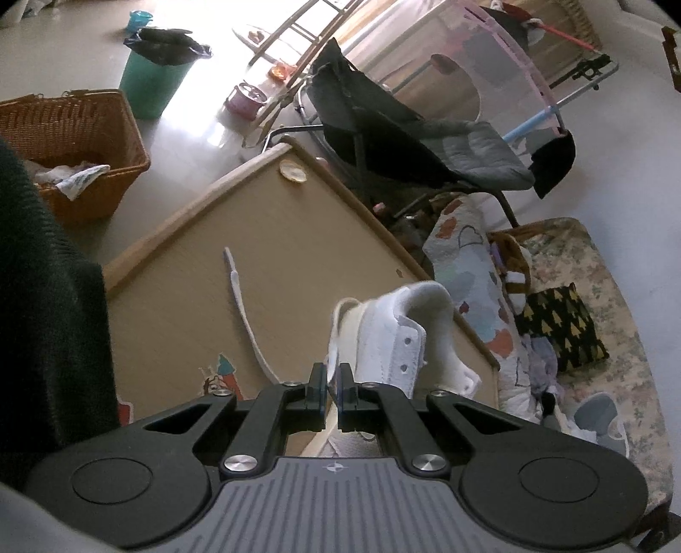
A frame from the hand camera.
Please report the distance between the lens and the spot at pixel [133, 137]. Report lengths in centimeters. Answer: Around 53.7 centimeters.
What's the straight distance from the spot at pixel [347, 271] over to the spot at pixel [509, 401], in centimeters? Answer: Around 73.4 centimeters.
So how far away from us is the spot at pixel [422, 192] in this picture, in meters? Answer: Around 1.463 meters.
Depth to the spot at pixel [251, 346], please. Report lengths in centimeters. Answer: Around 20.5 centimeters.
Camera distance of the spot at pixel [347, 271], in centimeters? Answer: Around 32.2 centimeters.
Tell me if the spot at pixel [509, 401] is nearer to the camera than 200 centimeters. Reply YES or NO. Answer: YES.
